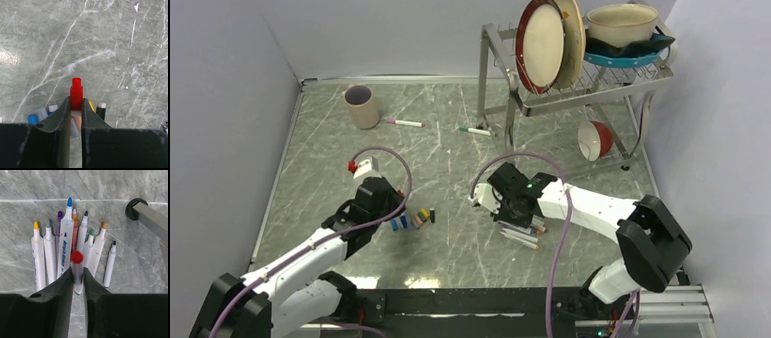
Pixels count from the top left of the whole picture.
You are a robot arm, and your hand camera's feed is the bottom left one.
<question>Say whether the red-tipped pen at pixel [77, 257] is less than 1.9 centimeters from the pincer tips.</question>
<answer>no</answer>
